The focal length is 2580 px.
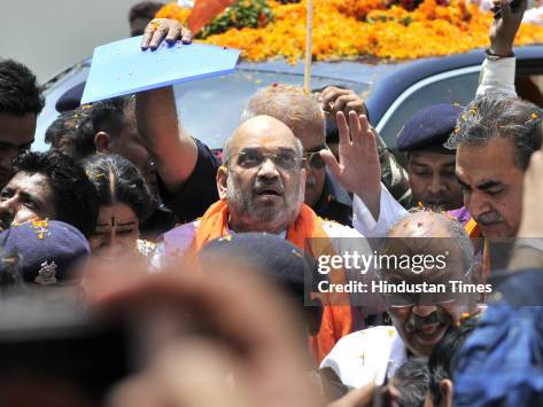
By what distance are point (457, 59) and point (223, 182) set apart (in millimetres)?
4285

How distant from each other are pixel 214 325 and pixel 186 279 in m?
0.07

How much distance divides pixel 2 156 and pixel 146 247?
1004 millimetres

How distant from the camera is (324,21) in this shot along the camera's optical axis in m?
13.0

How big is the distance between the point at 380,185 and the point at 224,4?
2.19m

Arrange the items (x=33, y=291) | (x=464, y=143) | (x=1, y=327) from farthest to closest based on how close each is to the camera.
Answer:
(x=464, y=143), (x=33, y=291), (x=1, y=327)

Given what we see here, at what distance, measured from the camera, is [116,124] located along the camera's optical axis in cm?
985

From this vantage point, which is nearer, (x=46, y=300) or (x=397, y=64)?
(x=46, y=300)

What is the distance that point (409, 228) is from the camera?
24.1 ft

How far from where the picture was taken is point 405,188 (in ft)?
34.2

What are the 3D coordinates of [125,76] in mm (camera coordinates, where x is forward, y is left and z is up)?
(8495, 481, 420)

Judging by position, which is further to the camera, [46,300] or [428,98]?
[428,98]

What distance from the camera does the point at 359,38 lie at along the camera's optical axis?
12.7m

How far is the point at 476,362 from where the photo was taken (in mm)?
4462

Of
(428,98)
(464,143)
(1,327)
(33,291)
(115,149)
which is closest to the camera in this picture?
(1,327)

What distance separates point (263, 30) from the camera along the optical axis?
13172mm

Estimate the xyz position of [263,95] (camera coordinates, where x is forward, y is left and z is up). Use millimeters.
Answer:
(9516, 30, 398)

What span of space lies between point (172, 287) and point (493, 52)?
22.0 feet

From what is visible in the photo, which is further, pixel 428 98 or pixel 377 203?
pixel 428 98

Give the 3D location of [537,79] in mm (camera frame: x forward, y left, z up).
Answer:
(15473, -1596, 743)

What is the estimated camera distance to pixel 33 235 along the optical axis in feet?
23.9

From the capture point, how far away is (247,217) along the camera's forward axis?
27.0ft

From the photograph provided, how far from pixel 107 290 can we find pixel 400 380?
10.9 ft
